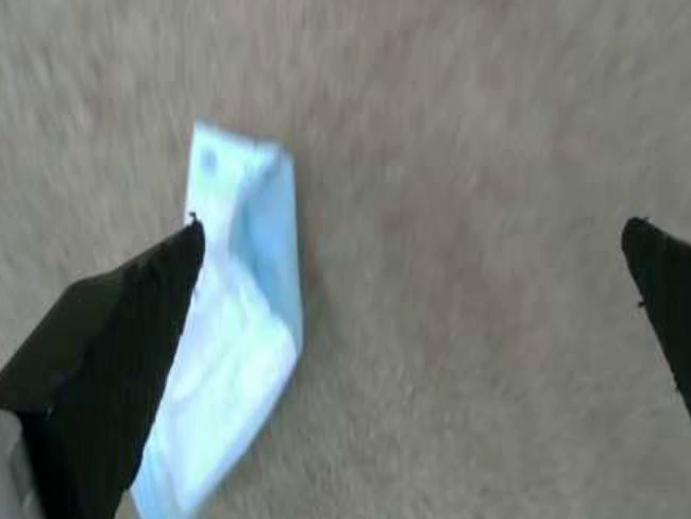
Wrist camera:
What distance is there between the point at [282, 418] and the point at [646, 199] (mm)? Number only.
165
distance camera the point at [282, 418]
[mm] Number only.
230
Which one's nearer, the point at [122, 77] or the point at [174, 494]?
point at [174, 494]
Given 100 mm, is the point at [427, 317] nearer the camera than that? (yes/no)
no
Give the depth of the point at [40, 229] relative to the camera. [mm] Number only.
277
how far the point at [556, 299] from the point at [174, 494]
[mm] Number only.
167
